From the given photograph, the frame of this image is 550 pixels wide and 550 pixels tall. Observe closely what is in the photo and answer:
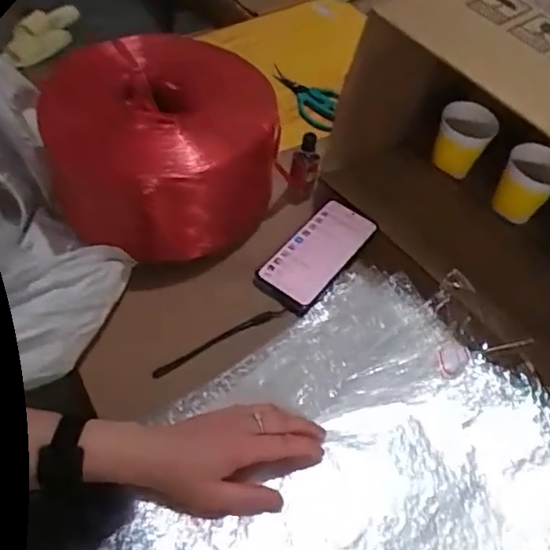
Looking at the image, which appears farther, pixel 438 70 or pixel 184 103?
pixel 184 103

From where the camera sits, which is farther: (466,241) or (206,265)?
(466,241)

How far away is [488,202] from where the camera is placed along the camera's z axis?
77.7cm

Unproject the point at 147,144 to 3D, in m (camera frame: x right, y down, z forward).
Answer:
(-0.130, -0.133, 0.594)

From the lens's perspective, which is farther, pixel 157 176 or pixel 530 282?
pixel 530 282

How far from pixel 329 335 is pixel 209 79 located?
0.333 m

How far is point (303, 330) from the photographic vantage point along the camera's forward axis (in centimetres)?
60.0

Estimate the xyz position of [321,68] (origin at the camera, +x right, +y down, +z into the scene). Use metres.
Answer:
(0.103, -0.455, 1.284)

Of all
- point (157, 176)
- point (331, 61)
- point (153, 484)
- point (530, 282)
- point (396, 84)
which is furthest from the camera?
point (331, 61)

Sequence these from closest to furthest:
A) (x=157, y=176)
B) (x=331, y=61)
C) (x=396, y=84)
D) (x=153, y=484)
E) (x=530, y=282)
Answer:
(x=153, y=484) → (x=157, y=176) → (x=396, y=84) → (x=530, y=282) → (x=331, y=61)

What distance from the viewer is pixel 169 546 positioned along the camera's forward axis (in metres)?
0.489

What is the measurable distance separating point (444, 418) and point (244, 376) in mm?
203

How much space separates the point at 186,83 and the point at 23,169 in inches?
9.40

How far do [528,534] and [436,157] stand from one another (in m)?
0.450

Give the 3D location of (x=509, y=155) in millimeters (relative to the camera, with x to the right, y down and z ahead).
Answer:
(294, -150, 730)

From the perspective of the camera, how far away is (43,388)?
553mm

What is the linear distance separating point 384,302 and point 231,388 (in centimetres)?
18.5

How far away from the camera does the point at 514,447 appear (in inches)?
22.25

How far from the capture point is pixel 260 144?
0.596 metres

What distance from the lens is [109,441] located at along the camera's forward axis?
0.506 metres

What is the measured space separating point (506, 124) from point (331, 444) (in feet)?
1.453

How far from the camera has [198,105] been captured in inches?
25.75

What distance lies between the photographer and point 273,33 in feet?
3.741
